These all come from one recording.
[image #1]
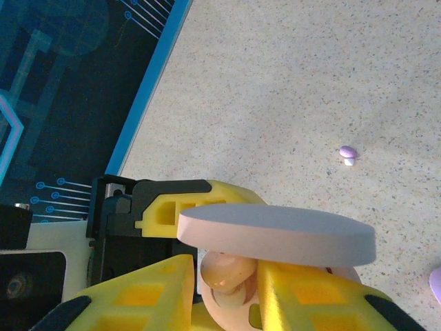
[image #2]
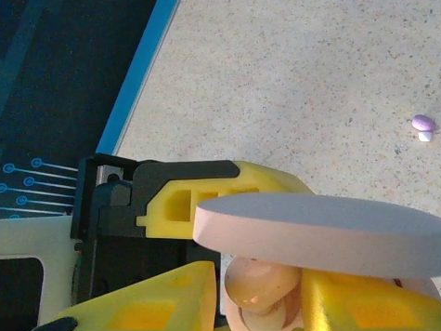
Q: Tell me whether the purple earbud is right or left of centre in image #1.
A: Right.
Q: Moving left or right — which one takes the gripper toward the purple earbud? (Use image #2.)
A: Right.
